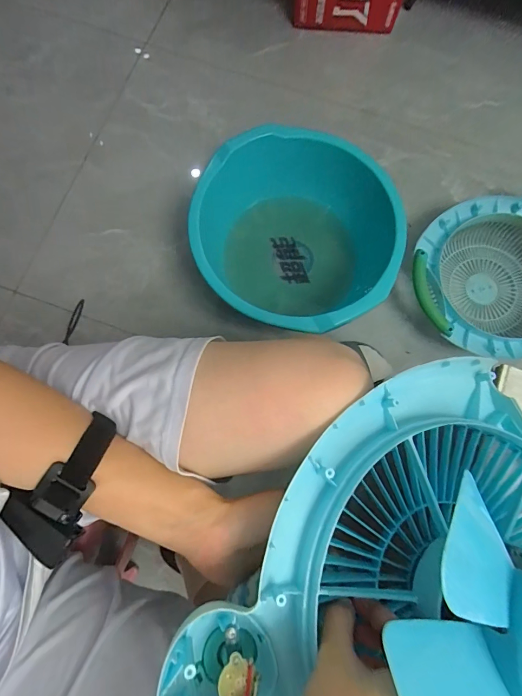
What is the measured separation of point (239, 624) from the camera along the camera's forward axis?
262 mm

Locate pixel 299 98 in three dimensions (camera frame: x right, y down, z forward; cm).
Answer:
(11.4, -74.7, 108.9)

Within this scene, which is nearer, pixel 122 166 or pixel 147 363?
pixel 147 363

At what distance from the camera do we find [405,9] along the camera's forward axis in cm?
107.9

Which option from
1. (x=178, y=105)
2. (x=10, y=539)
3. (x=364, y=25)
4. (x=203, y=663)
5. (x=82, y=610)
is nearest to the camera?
(x=203, y=663)

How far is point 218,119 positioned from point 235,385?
919mm

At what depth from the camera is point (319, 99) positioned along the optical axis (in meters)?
1.10

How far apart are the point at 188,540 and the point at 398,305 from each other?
2.343 ft

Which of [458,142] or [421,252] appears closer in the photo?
[421,252]

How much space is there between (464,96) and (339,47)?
399 mm

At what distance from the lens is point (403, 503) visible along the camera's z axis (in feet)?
1.06

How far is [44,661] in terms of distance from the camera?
0.995ft

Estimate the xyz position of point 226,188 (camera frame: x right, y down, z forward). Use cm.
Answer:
(-7.4, -34.3, 78.2)

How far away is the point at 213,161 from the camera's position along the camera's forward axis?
72.6 centimetres

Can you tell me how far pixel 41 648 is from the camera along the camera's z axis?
0.31 metres

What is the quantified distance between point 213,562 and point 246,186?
2.404 feet

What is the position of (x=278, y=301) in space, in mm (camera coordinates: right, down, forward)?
(38, -105, 813)

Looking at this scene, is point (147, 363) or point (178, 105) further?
point (178, 105)

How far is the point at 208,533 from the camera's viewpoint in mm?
286

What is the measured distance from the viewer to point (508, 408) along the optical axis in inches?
13.24

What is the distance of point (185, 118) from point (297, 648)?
109.0cm

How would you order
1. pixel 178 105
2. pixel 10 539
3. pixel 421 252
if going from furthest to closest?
1. pixel 178 105
2. pixel 421 252
3. pixel 10 539

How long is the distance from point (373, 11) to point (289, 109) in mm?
344
